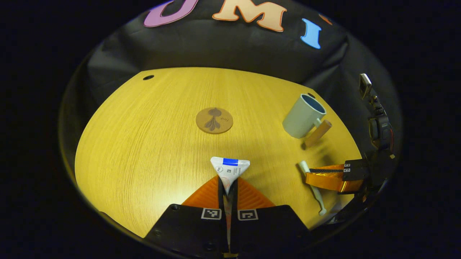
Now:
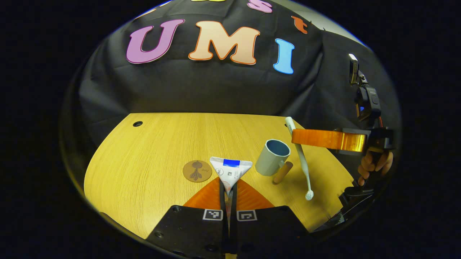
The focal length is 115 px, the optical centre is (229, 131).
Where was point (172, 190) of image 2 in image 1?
[178, 144]
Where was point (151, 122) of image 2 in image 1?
[164, 75]
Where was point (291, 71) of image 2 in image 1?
[318, 46]
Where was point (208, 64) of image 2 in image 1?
[233, 24]
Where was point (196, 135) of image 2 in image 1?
[215, 85]
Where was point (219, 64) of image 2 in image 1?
[245, 26]
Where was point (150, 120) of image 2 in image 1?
[163, 73]
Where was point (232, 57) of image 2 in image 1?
[258, 21]
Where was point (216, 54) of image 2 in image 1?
[242, 17]
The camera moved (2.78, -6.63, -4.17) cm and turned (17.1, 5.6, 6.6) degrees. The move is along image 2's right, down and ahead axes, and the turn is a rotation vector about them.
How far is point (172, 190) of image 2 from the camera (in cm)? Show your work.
In image 1: (178, 144)
Lens distortion: too large to triangulate
Depth by eye: about 19.7 cm
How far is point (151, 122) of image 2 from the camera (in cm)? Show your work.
In image 1: (164, 75)
Lens distortion: too large to triangulate
Depth by eye: about 43.4 cm
